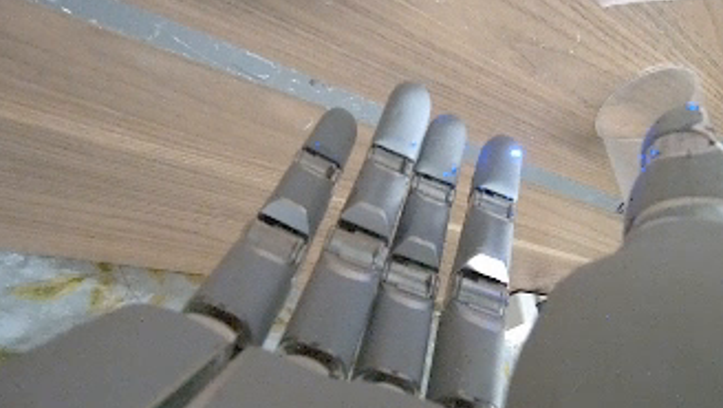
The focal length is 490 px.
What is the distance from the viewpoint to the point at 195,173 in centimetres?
37.4

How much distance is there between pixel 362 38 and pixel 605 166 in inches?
10.04

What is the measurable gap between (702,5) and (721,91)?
3.85 inches

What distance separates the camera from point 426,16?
279mm

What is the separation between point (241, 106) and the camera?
32.5 cm

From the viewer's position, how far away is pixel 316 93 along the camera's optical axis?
1.048ft

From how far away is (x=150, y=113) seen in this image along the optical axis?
0.324 metres

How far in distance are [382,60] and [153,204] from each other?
0.212 m

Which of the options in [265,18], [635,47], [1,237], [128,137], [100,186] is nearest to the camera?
[265,18]

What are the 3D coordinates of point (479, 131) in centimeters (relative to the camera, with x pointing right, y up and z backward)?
(8.8, 4.8, -36.0)

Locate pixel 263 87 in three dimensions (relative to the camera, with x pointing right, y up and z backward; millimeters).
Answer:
(-55, 62, -312)

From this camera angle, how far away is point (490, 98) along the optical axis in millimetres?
334

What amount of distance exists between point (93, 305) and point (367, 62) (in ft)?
0.994

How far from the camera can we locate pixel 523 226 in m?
0.489

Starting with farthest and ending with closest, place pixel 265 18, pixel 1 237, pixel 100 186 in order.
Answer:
1. pixel 1 237
2. pixel 100 186
3. pixel 265 18

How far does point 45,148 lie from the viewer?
0.341 metres

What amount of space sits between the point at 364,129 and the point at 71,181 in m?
0.203

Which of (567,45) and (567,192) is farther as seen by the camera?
(567,192)

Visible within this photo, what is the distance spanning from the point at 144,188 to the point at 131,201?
21 millimetres

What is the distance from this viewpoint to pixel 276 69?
30.2 cm

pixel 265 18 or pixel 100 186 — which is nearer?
pixel 265 18

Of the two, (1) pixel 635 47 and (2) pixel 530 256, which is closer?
(1) pixel 635 47

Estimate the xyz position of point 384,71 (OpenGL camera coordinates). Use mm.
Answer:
(16, 72, -308)
